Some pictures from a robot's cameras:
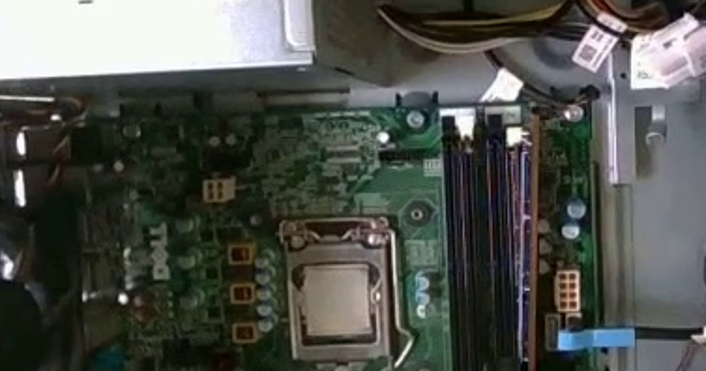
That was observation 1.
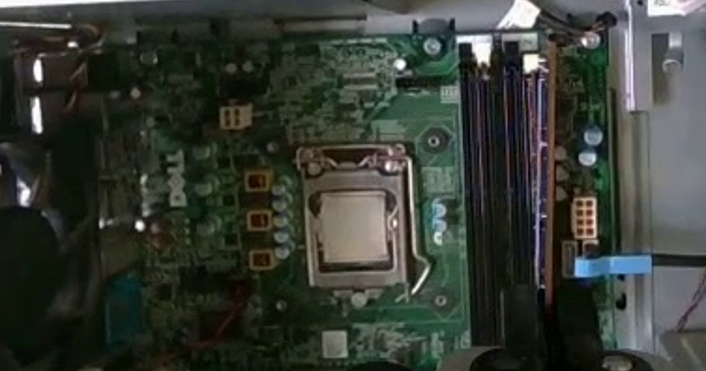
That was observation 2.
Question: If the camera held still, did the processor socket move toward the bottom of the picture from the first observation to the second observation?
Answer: No

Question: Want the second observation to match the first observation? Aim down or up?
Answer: Up

